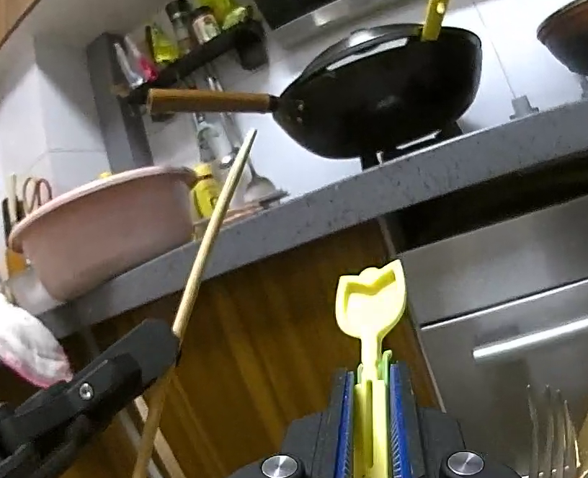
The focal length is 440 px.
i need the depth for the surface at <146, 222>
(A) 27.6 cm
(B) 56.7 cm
B
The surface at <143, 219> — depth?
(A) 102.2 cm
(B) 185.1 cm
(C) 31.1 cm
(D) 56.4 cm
D
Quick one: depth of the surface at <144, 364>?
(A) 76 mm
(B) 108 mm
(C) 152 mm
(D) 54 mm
C
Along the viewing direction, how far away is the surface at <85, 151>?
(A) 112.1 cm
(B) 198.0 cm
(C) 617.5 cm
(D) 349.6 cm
A
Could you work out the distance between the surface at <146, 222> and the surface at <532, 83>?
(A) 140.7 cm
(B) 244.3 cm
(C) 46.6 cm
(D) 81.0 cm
D
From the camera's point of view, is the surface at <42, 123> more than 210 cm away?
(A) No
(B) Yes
A
